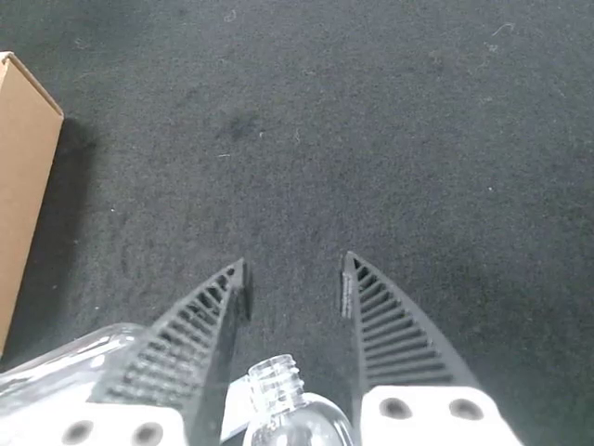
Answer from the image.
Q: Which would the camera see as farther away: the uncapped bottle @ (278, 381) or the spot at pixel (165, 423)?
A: I'd go with the uncapped bottle @ (278, 381).
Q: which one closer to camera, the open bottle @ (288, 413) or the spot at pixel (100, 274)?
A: The open bottle @ (288, 413), it seems.
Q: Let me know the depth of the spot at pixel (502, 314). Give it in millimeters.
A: The spot at pixel (502, 314) sits about 183 millimeters away.
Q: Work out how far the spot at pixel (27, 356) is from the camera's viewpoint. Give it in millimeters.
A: The depth is 201 millimeters.
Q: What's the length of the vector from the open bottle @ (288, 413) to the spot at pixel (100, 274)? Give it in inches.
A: It's about 4.9 inches.
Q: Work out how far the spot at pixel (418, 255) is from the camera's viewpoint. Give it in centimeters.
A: It's 20.0 centimeters away.
